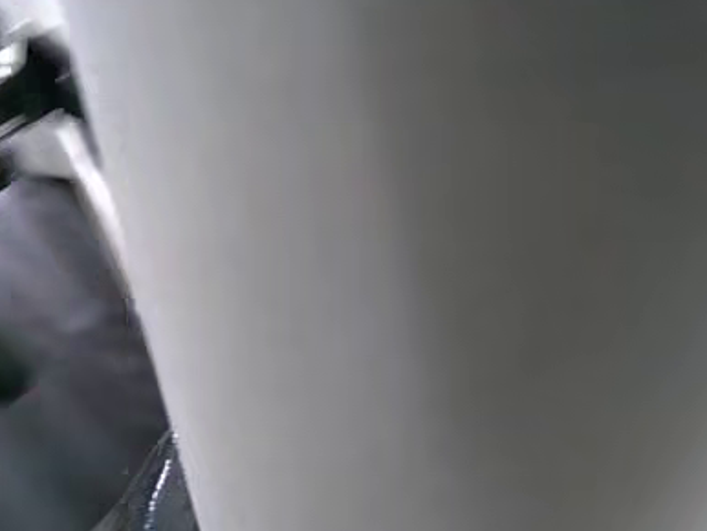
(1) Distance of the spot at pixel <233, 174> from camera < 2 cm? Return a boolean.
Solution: false
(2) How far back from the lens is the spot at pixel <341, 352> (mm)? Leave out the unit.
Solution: 49
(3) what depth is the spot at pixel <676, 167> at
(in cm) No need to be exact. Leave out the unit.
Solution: 4
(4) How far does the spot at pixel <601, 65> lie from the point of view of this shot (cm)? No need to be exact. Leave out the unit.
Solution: 4
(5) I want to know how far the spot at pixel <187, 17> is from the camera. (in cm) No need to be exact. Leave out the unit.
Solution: 4
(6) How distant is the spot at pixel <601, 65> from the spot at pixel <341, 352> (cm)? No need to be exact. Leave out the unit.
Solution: 2
